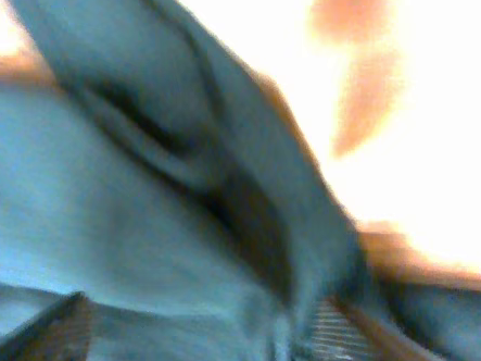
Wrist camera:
Prompt: What left-right and up-down translation of the end effector aligns it with the dark cloth near (126,189), leaving depth alone? In centimetres, please.
Response: 3.0 left and 1.1 up

Prompt: The dark cloth near (126,189) — how far ahead of the fingertips along the approach axis? In centimetres, please. Just the number.
Response: 5.2

